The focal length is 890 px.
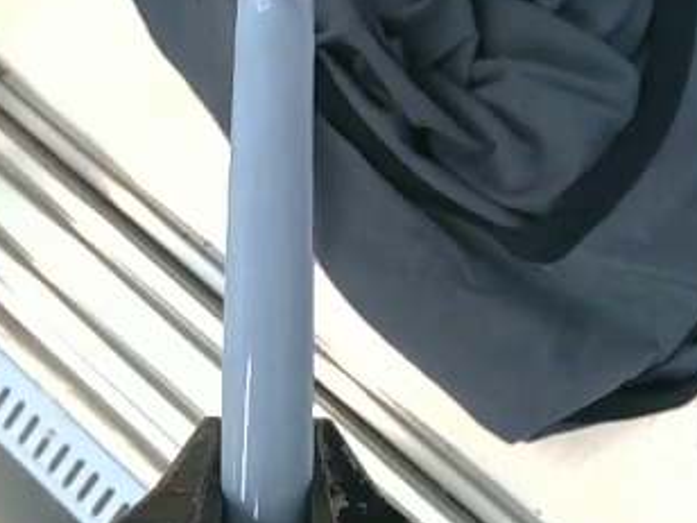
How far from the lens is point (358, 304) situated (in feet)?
1.257

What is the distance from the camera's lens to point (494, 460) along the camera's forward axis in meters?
0.386

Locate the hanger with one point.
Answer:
(268, 164)

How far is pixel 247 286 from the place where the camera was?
0.375ft

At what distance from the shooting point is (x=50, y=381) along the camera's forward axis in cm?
43.9

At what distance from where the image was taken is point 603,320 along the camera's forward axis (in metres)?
0.329

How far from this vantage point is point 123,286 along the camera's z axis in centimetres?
43.1

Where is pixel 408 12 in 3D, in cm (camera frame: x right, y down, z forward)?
(2.2, -9.3, 34.1)

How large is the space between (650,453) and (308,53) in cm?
29.4

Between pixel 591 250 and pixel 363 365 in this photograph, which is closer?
pixel 591 250

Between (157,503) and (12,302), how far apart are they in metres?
0.378

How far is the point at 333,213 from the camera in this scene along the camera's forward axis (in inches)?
14.70

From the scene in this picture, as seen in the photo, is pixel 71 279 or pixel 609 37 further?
pixel 71 279

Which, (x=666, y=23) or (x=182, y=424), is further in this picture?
(x=182, y=424)

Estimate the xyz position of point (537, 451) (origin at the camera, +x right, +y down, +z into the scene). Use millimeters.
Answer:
(80, 82, 381)

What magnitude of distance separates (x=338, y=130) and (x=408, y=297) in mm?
74

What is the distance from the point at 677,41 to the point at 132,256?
257 mm

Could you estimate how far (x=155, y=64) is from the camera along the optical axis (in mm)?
428
